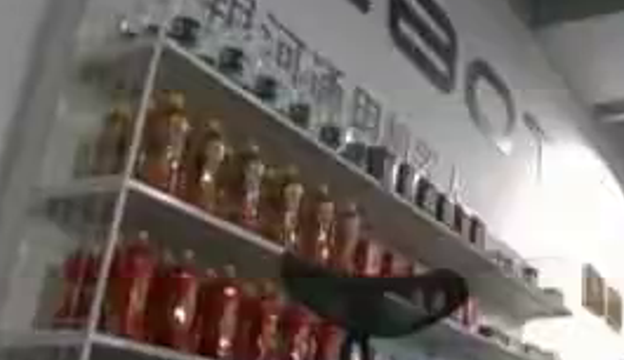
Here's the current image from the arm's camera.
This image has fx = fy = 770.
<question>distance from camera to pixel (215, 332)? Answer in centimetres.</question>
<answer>56 centimetres</answer>
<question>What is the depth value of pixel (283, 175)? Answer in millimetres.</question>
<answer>636 millimetres</answer>
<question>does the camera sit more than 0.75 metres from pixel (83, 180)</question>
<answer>No</answer>
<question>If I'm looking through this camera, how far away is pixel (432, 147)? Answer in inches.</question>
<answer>49 inches</answer>
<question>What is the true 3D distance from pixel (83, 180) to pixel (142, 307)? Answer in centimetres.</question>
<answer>12 centimetres</answer>
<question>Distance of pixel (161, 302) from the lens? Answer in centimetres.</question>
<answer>54 centimetres</answer>
